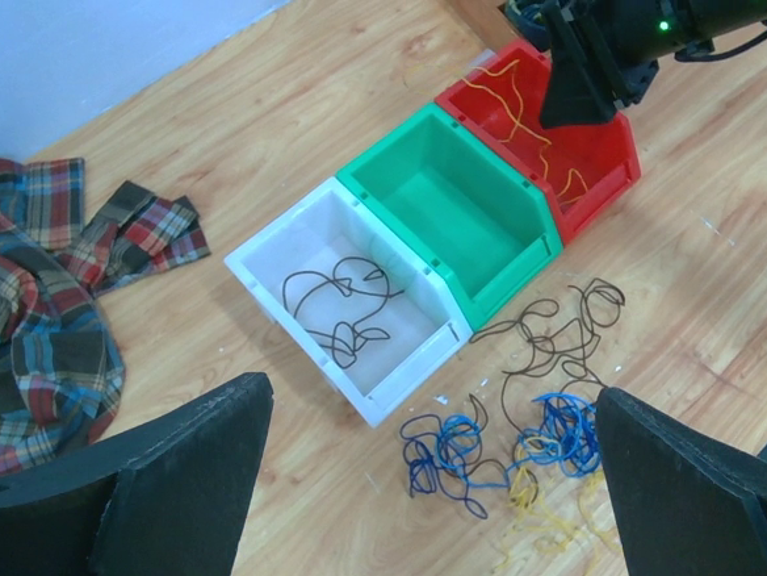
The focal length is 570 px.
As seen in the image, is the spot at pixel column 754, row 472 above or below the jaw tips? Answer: below
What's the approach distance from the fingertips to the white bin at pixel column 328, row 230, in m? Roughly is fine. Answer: approximately 0.33 metres
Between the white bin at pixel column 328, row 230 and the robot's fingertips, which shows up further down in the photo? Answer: the robot's fingertips
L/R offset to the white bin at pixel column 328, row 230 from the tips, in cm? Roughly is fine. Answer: left: 10 centimetres
